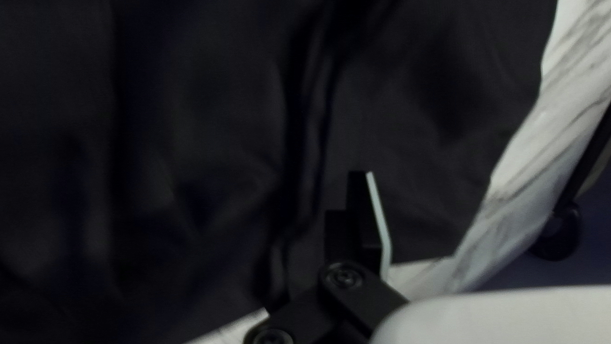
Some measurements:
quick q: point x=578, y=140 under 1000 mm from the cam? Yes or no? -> yes
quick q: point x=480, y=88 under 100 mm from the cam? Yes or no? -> no
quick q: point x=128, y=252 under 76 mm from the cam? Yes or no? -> no
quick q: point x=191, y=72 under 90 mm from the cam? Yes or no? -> no
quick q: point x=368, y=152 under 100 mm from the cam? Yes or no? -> no
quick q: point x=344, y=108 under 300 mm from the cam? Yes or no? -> yes
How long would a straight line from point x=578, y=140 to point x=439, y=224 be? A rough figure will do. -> about 320 mm
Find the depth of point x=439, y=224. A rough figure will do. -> about 301 mm
